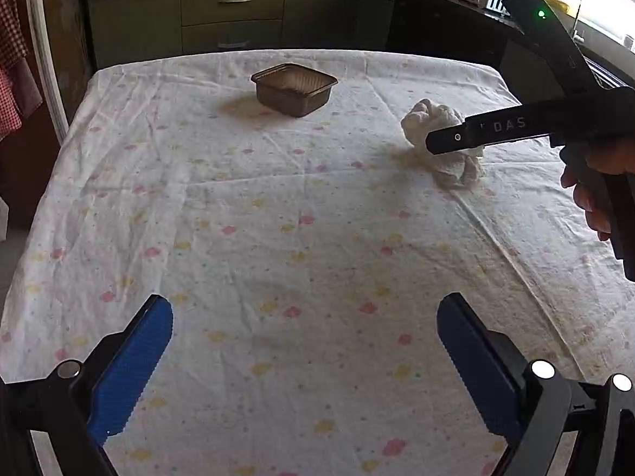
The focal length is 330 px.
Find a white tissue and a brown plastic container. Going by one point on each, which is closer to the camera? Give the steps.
White tissue: pixel (461, 166), depth ≈ 25.9 cm
Brown plastic container: pixel (293, 90), depth ≈ 31.8 cm
Compare the depths: 25.9 < 31.8
Closer: white tissue
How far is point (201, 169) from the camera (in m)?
0.24
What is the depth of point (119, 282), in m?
0.17
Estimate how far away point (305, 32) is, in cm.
143.5
